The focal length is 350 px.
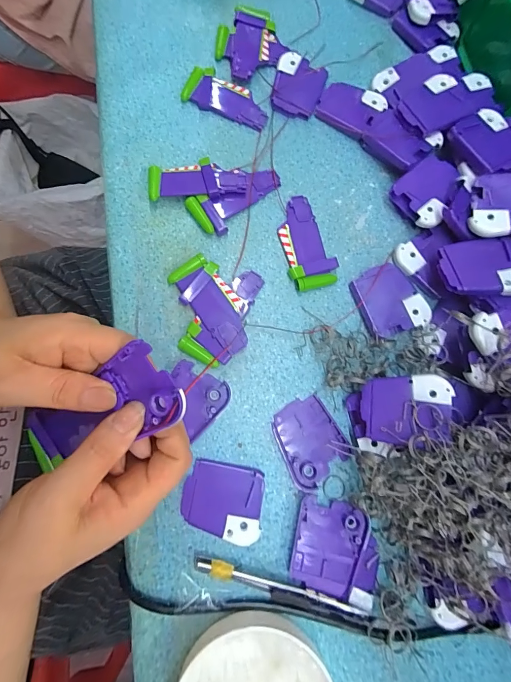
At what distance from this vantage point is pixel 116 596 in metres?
0.417

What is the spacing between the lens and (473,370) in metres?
0.276

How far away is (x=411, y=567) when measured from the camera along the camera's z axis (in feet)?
0.959

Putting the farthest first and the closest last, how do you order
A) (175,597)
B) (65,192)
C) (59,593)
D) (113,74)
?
(65,192)
(59,593)
(113,74)
(175,597)

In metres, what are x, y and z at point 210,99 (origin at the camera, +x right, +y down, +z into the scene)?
(-0.046, -0.248, 0.321)

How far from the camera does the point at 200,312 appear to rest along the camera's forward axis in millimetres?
298

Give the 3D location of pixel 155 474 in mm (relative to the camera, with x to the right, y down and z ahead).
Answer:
(-60, 75, 219)

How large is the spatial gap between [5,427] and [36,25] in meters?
0.634

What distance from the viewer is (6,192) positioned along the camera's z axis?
0.659 m

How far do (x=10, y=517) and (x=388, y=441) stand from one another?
0.242 meters

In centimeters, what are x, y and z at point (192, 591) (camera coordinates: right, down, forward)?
(-4.7, 17.8, 28.4)

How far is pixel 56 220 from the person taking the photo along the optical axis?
0.665 meters

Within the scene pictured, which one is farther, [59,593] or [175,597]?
[59,593]

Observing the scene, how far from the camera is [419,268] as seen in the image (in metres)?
0.315

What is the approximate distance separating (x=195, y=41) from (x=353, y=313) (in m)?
0.333

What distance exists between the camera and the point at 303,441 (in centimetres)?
30.6

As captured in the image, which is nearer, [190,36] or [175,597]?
[175,597]

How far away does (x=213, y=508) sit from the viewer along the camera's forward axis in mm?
291

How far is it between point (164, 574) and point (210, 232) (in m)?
0.275

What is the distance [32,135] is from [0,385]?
32.56 inches

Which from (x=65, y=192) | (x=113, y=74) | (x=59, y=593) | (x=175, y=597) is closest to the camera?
(x=175, y=597)

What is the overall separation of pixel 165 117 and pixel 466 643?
51.1 cm

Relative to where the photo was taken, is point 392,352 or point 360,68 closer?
point 392,352
